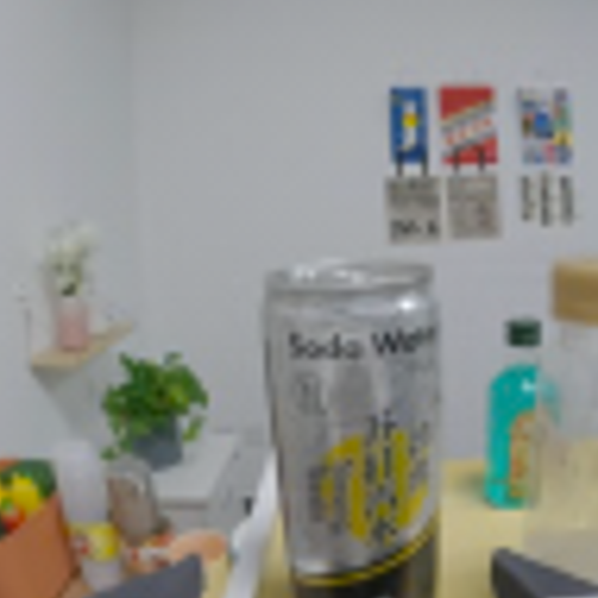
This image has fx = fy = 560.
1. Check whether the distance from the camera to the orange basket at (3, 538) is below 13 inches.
No.
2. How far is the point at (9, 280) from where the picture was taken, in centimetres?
119.1
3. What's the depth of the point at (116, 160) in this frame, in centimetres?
181.5
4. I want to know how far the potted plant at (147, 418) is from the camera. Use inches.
52.1
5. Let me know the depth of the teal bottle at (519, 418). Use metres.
0.257
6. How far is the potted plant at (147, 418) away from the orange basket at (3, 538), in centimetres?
78.6
